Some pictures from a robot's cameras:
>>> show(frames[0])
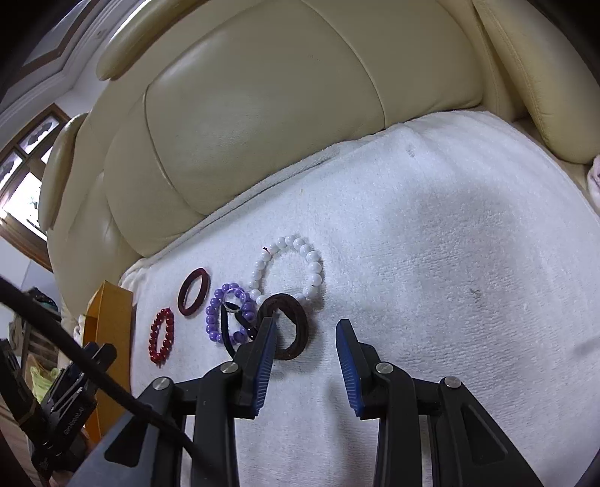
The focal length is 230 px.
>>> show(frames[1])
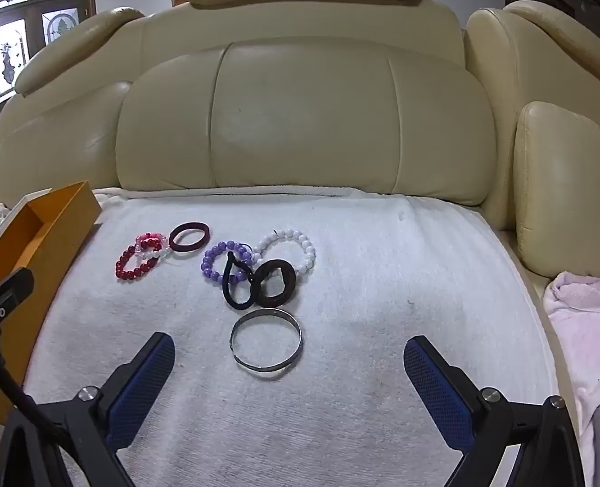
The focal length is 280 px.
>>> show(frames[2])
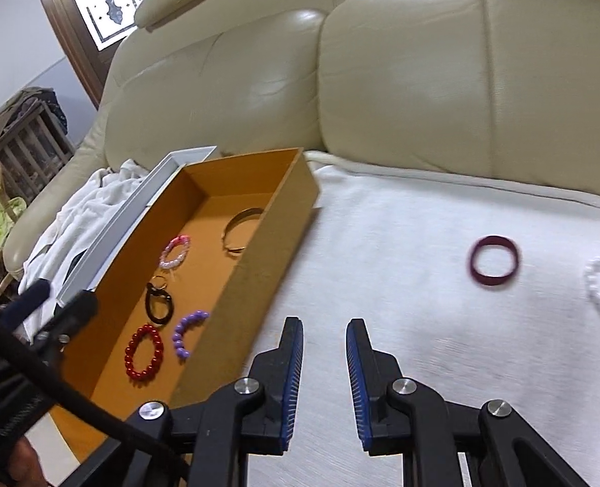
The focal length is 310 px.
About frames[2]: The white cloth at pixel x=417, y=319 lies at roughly 21.9 centimetres from the camera.
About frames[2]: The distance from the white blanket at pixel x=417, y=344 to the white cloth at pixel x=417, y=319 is 2.1 centimetres.
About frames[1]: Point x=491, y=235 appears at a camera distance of 33.9 centimetres.
